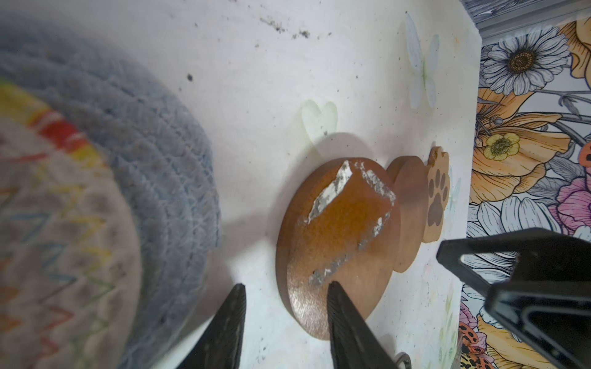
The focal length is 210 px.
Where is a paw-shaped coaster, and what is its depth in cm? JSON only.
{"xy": [438, 165], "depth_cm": 27.5}
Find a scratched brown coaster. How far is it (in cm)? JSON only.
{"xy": [339, 231], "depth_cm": 12.9}
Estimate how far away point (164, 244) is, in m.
0.072
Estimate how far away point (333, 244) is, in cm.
12.7
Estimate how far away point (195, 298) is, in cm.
8.1
